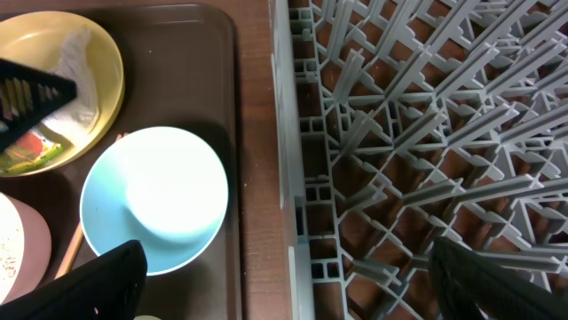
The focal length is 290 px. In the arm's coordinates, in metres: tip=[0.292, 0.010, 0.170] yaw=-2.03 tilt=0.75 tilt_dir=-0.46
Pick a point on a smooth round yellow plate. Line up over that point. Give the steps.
Smooth round yellow plate: at (34, 32)
Spot straight below the gripper: (282, 257)
Offset right in the image ≈ -0.274 m
Offset up in the image ≈ 0.233 m
Image right, in the arm's axes = (cos(yaw), sin(yaw)) = (cos(-2.03), sin(-2.03)) = (-0.443, -0.896)
Image up, in the arm's axes = (-sin(yaw), cos(yaw)) = (0.896, -0.443)
Move = offset right × image right + offset up × image up = -0.274 × (-0.443, -0.896) + 0.233 × (0.896, -0.443) = (0.330, 0.142) m
New position = tip + move = (0.292, 0.010) + (0.330, 0.142) = (0.622, 0.152) m
Distance to move = √(0.330² + 0.142²) = 0.359 m
Already lined up (within 0.02 m)? 0.359 ≥ 0.02, so no
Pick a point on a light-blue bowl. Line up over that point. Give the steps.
Light-blue bowl: at (154, 196)
Spot straight below the gripper: (282, 257)
Offset right in the image ≈ -0.122 m
Offset up in the image ≈ 0.056 m
Image right, in the arm's axes = (cos(yaw), sin(yaw)) = (cos(-2.03), sin(-2.03)) = (-0.443, -0.896)
Image up, in the arm's axes = (-sin(yaw), cos(yaw)) = (0.896, -0.443)
Move = offset right × image right + offset up × image up = -0.122 × (-0.443, -0.896) + 0.056 × (0.896, -0.443) = (0.104, 0.085) m
New position = tip + move = (0.292, 0.010) + (0.104, 0.085) = (0.396, 0.095) m
Distance to move = √(0.104² + 0.085²) = 0.134 m
Already lined up (within 0.02 m)? 0.134 ≥ 0.02, so no
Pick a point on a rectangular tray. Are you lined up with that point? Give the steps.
Rectangular tray: at (172, 38)
Spot straight below the gripper: (282, 257)
Offset right in the image ≈ -0.126 m
Offset up in the image ≈ 0.237 m
Image right, in the arm's axes = (cos(yaw), sin(yaw)) = (cos(-2.03), sin(-2.03)) = (-0.443, -0.896)
Image up, in the arm's axes = (-sin(yaw), cos(yaw)) = (0.896, -0.443)
Move = offset right × image right + offset up × image up = -0.126 × (-0.443, -0.896) + 0.237 × (0.896, -0.443) = (0.268, 0.008) m
New position = tip + move = (0.292, 0.010) + (0.268, 0.008) = (0.560, 0.018) m
Distance to move = √(0.268² + 0.008²) = 0.268 m
Lined up (within 0.02 m)? 0.268 ≥ 0.02, so no
